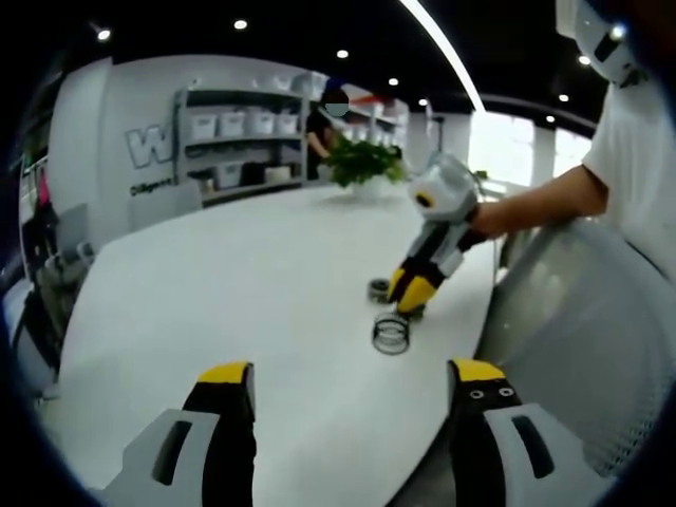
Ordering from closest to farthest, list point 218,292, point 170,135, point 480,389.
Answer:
1. point 480,389
2. point 218,292
3. point 170,135

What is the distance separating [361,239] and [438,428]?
18.10 inches

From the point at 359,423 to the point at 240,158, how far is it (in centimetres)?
287.0

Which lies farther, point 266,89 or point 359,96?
point 359,96

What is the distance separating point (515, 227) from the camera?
265 millimetres

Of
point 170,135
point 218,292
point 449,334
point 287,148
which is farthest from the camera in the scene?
point 287,148

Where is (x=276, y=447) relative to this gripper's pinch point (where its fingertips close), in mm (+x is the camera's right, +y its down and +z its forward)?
(-61, 96, 15)

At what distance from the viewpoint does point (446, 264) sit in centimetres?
24.1

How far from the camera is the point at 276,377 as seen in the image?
200 millimetres

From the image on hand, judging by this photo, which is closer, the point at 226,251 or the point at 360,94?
the point at 226,251

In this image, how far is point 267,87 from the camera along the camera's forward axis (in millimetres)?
1796

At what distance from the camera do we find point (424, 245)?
0.29m

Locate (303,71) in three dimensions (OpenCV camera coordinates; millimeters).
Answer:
(-632, -2831, 2456)

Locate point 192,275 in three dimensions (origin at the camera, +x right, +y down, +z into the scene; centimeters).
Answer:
(-30.8, 3.1, 37.8)

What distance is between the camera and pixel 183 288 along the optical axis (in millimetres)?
333

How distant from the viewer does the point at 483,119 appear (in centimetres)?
365.0

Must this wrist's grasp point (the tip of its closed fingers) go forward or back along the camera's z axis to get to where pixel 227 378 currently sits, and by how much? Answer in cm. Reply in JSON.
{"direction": "back", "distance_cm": 3.2}

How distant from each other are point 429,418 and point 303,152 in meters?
2.74

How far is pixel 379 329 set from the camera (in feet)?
0.88

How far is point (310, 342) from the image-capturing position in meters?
0.25

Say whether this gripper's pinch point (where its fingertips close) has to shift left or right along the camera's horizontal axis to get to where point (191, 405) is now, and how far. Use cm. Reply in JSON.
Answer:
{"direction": "left", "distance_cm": 6.4}

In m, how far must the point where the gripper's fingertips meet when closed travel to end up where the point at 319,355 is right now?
0.13

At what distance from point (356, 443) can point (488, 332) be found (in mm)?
266

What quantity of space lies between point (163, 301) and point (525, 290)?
1.990ft

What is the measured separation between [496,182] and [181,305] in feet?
17.79

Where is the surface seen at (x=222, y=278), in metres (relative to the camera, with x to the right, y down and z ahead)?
(-0.229, 0.034, 0.373)

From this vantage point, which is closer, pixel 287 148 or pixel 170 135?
pixel 170 135
